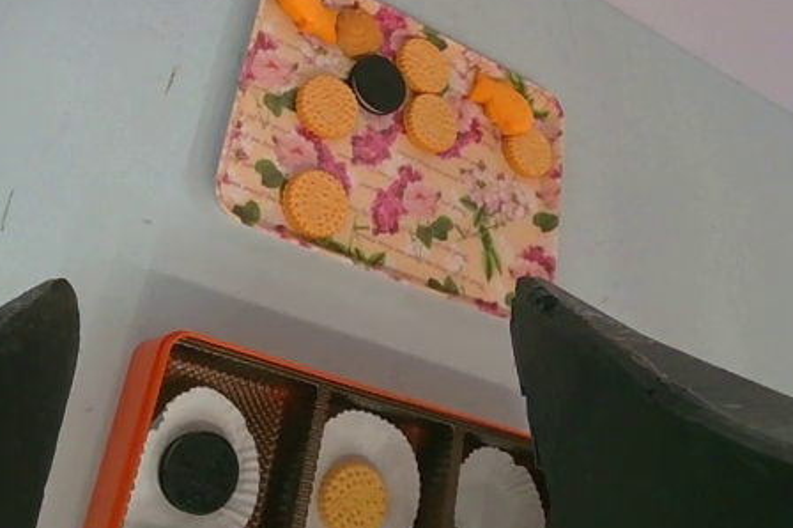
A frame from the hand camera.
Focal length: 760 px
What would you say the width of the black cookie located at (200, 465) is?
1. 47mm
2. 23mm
1
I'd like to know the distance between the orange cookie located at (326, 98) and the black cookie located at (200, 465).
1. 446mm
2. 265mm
2
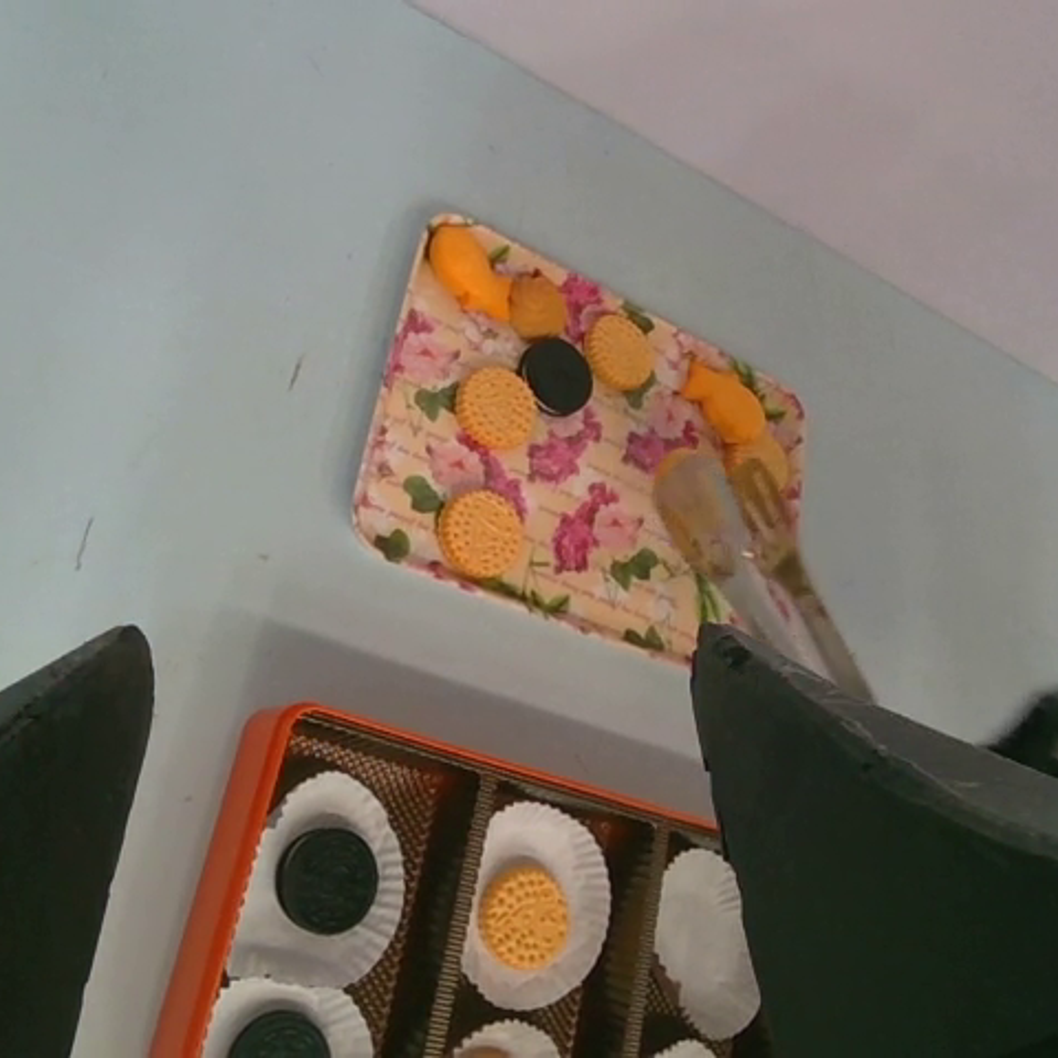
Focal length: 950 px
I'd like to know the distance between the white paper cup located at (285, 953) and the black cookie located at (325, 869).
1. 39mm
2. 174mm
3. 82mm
1
